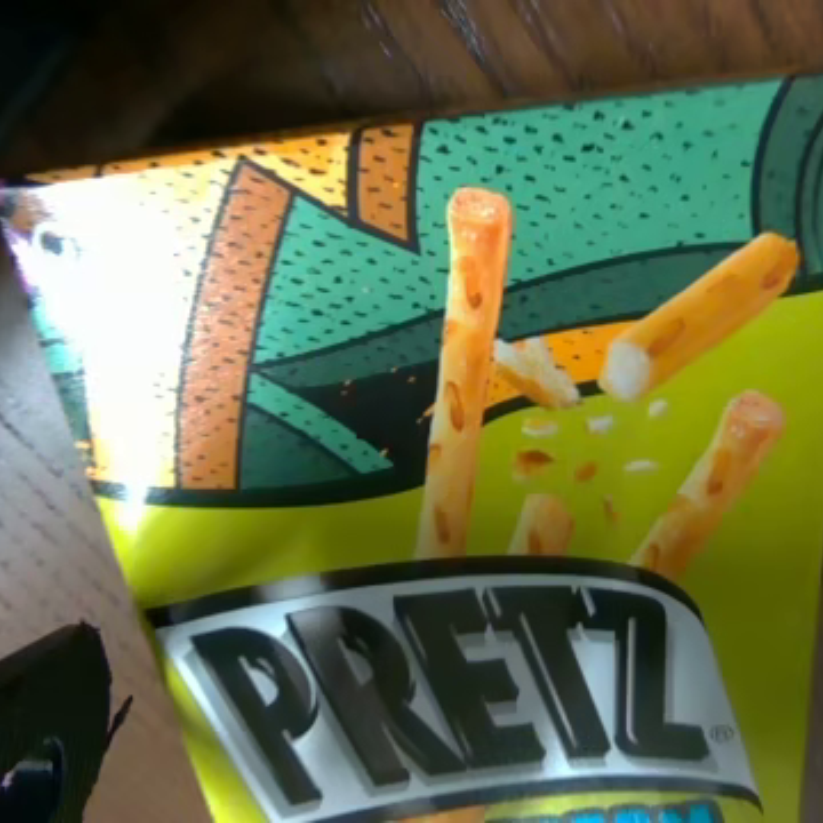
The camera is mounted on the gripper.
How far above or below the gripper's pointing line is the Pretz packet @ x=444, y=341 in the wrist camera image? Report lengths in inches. 1.9 up
